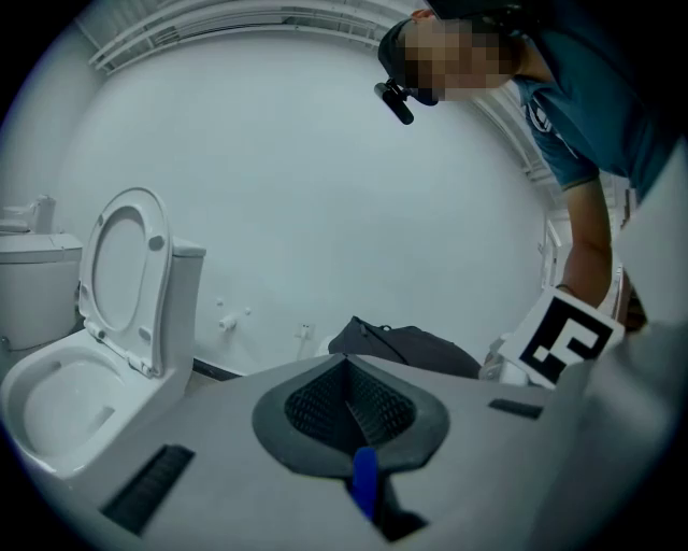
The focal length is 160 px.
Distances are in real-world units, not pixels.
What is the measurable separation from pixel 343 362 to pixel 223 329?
740 mm

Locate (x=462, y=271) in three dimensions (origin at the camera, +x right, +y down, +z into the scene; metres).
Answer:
(0.770, -0.029, 0.912)

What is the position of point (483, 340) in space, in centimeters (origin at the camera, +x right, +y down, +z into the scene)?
(115.0, 53.0, 104.3)

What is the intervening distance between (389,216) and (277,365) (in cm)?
95.5

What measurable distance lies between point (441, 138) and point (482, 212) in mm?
596

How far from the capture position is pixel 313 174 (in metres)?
0.695

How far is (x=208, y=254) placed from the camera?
63.5 centimetres

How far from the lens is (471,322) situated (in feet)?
3.212

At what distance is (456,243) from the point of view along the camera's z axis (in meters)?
0.883

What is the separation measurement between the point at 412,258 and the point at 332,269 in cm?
42.8

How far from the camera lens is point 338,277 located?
76.0cm

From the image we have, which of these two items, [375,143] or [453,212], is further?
[453,212]

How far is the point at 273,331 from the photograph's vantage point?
0.728 meters

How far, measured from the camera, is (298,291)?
732mm

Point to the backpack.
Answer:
[403,347]

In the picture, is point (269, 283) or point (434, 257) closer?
point (269, 283)

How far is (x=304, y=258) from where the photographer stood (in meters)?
0.725

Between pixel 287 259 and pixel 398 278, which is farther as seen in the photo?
pixel 398 278
